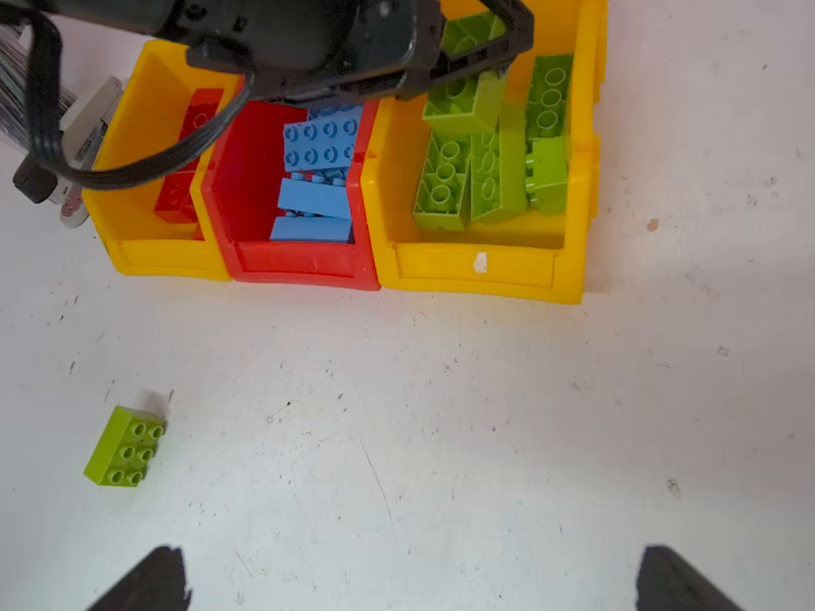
Which 3D move takes the yellow bin at (522, 256) to the blue brick at (314, 198), stated as camera left/right, up/down and forward/back distances? Use millimetres. No need to be exact.
124 mm to the left, 41 mm up and 65 mm forward
Estimate the width of the green brick at (125, 450): is it above 72 mm?
no
In this image, would the yellow bin at (522, 256) be right or left of the green brick at (125, 450)?
right
is the green brick at (125, 450) down or up from the yellow bin at (522, 256) in the frame
down
